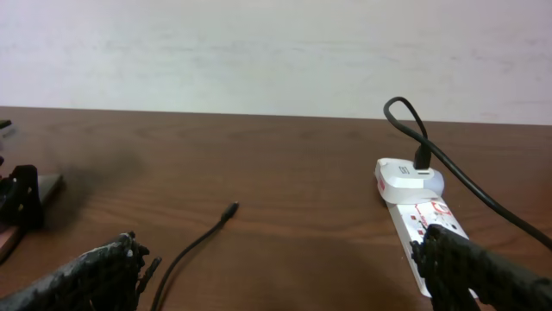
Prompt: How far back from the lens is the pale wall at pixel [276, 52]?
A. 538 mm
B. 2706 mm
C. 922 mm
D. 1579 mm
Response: A

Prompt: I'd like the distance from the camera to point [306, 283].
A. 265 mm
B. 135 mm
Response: A

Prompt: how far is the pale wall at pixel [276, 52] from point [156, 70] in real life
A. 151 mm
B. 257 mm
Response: B

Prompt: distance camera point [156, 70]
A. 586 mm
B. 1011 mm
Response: A

